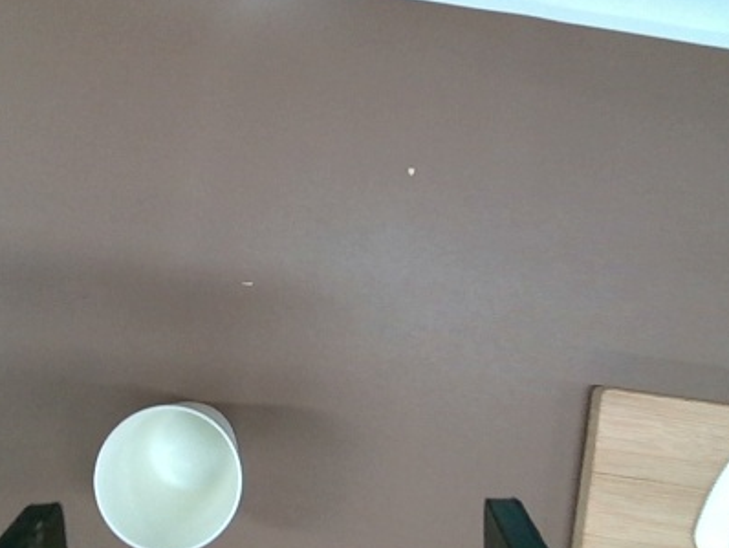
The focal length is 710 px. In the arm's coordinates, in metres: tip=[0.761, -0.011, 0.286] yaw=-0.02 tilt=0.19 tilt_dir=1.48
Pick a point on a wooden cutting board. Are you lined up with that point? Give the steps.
Wooden cutting board: pixel (656, 451)
Going straight down, the gripper lands at: (294, 382)
Offset right in the picture ~ 0.223 m
Offset up in the picture ~ -0.046 m
Picture right, in the arm's axes = (cos(yaw), sin(yaw)) = (cos(-0.02), sin(-0.02)) = (1.000, -0.020)
Picture up, in the arm's axes = (-sin(yaw), cos(yaw)) = (0.020, 1.000)
Move = offset right * picture right + offset up * picture up = 0.223 * (1.000, -0.020) + (-0.046) * (0.020, 1.000) = (0.222, -0.050) m
Target = tip + move = (0.761, -0.011) + (0.222, -0.050) = (0.983, -0.061) m
Distance to move = sqrt(0.222**2 + (-0.050)**2) = 0.228 m
Lined up (within 0.02 m)? 0.228 >= 0.02, so no
